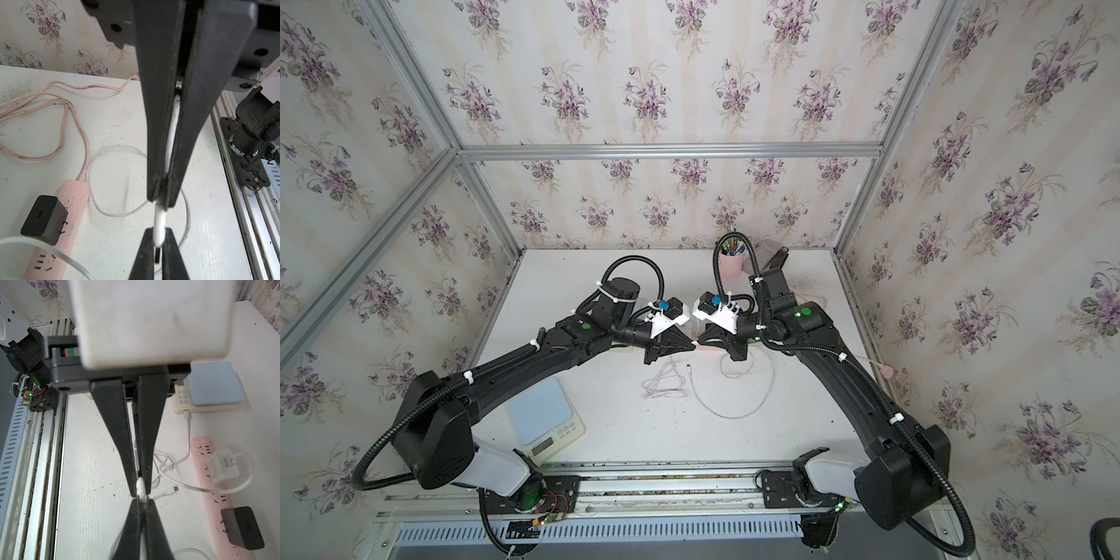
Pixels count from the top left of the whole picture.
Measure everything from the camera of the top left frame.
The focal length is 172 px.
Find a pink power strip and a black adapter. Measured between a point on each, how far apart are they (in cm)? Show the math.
Pink power strip: at (71, 207), depth ≈ 28.0 cm
Black adapter: at (43, 218), depth ≈ 22.0 cm
Difference in the image plane ≈ 1.1 cm
Depth difference = 28.0 − 22.0 = 6.0 cm
Distance = √(difference in the image plane² + depth difference²) = √(1.1² + 6.0²) = 6.1 cm
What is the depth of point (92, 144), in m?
0.395
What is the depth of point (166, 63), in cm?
6.7
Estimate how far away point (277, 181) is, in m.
0.391
